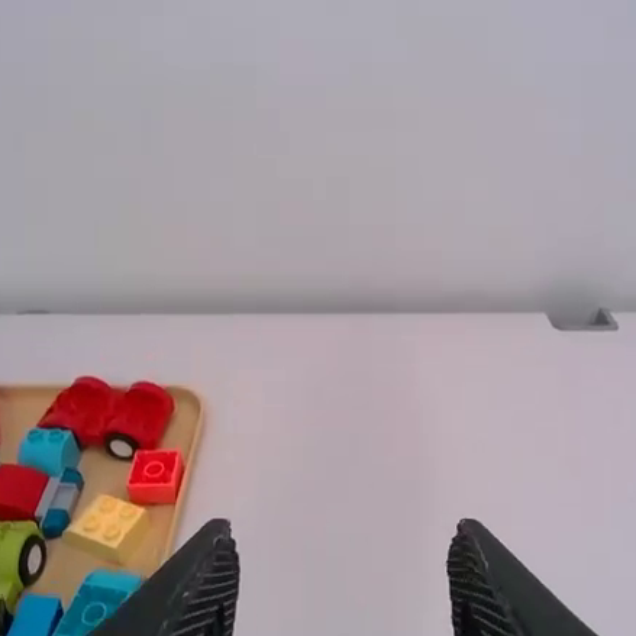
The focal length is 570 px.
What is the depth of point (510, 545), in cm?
37.5
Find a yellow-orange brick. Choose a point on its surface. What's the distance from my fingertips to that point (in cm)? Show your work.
Where the fingertips would meet: pixel (341, 551), depth ~ 9.5 cm
Yellow-orange brick: pixel (112, 525), depth ~ 35.8 cm
Ahead = object depth - fingertip depth = 35.8 - 9.5 = 26.3 cm
Right of the fingertips ~ -14.4 cm
Down from the fingertips ~ 8.0 cm
Distance = sqrt(ahead**2 + right**2 + down**2) = sqrt(26.3**2 + (-14.4)**2 + 8.0**2) = 31.0 cm
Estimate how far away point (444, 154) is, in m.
0.509
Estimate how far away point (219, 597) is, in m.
0.086
